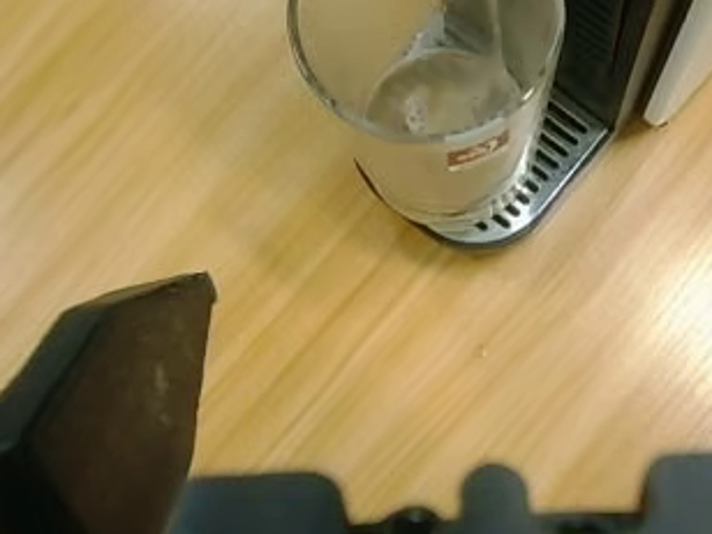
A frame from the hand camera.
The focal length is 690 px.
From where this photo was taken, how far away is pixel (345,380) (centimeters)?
27.4 cm.
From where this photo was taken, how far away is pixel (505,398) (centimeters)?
26.0 cm.
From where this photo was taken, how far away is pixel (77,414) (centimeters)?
8.7 cm.
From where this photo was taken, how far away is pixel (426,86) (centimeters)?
26.6 cm.
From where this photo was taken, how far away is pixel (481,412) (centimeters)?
26.1 cm.
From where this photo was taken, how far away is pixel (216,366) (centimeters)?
28.5 cm.
